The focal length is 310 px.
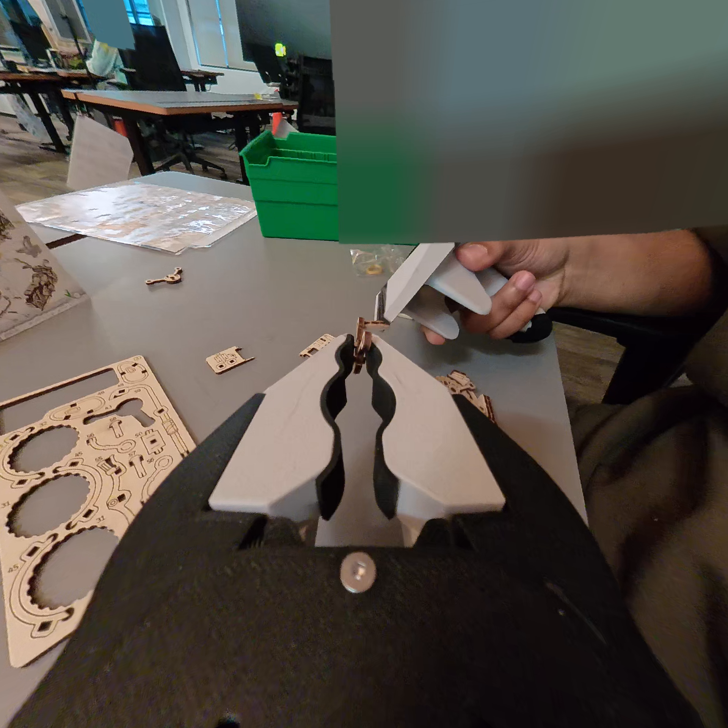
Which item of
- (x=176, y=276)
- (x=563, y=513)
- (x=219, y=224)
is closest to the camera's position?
(x=563, y=513)

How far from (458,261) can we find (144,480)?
0.23m

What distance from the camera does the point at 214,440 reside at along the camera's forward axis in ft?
0.26

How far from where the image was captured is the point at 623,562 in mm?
170

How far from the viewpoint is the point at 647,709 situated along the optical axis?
38mm

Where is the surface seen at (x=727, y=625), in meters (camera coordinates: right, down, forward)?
(0.153, 0.110, 0.129)

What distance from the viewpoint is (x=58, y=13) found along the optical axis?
2604 mm

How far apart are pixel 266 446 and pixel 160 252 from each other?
0.42 m

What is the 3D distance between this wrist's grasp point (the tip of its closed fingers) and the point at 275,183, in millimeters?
339

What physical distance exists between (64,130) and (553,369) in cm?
580.3

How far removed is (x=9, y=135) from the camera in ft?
12.29

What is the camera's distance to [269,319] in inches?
11.87

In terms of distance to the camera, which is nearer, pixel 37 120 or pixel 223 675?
pixel 223 675

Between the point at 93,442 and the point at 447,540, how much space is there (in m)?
0.23

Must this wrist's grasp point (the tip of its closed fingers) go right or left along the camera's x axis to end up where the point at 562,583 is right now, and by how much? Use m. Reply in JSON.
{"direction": "right", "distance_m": 0.034}

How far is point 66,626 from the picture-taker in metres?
0.13

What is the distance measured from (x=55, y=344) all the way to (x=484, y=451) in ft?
1.11

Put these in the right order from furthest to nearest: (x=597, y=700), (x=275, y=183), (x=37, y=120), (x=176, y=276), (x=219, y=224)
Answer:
(x=37, y=120) → (x=219, y=224) → (x=275, y=183) → (x=176, y=276) → (x=597, y=700)

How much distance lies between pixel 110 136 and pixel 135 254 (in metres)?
2.42

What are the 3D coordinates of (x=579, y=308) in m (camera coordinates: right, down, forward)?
(0.226, -0.058, 0.321)

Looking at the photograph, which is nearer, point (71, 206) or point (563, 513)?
point (563, 513)

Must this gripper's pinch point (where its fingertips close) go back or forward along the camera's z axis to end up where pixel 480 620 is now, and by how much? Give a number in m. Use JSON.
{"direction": "back", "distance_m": 0.108}

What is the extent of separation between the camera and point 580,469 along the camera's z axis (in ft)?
0.76

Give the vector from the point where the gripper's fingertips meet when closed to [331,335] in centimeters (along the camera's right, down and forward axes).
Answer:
(-3.1, -1.3, 13.9)

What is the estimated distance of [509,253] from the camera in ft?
0.69

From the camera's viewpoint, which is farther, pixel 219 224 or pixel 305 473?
pixel 219 224

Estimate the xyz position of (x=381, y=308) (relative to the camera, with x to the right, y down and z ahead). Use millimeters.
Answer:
(9, -30, 164)
